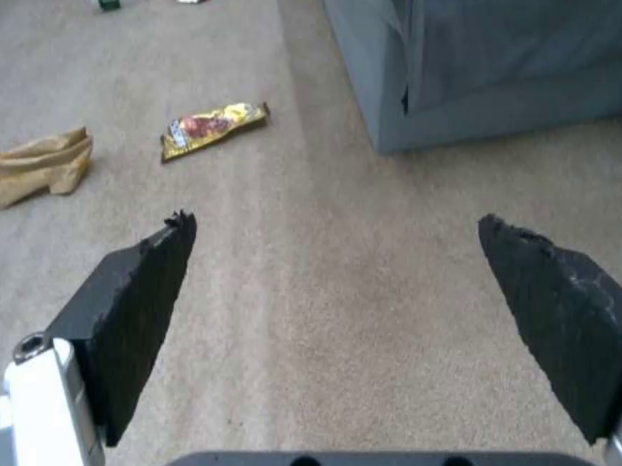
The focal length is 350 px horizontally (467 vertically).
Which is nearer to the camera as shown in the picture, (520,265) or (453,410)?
(520,265)

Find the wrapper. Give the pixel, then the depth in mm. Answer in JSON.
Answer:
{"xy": [213, 129], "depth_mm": 640}

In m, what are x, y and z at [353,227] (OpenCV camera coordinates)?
(0.063, -0.006, 0.514)

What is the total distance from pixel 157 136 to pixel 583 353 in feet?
2.29

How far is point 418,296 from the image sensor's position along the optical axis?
0.45 meters

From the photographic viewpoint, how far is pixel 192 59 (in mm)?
810

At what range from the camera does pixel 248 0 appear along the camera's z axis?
975mm

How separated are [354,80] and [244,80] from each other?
0.24 metres

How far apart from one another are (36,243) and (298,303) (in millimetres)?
419

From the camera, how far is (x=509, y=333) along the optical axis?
0.41 metres

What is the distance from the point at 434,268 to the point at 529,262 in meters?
0.39

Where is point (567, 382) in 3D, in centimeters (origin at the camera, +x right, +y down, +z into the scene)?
(6.5, 2.8, 8.8)

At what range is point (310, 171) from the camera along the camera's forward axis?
583 millimetres

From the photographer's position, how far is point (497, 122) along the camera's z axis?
573mm

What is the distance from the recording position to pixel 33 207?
0.57 metres

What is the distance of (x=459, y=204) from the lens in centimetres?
52.5

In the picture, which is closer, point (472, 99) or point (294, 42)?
point (472, 99)

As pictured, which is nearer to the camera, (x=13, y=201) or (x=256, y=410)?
(x=256, y=410)
